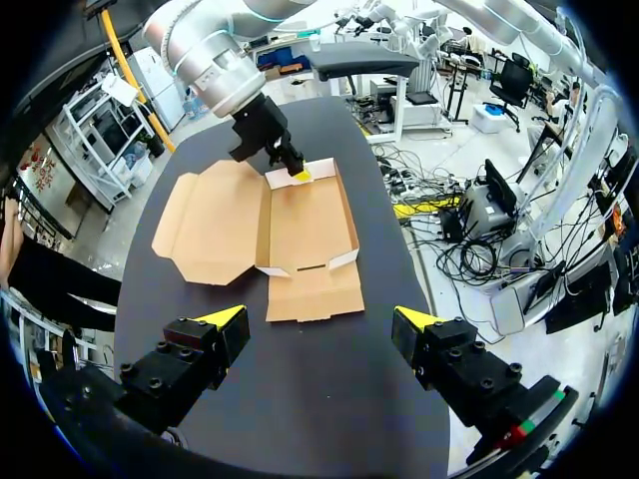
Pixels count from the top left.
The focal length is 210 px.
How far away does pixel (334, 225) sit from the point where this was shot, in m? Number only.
0.350
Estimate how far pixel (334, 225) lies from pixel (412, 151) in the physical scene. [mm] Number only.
1542
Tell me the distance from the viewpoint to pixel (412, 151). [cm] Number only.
153.0
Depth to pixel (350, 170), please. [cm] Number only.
41.7
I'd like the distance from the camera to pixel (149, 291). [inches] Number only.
13.3
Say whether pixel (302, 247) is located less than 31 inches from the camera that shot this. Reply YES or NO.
YES
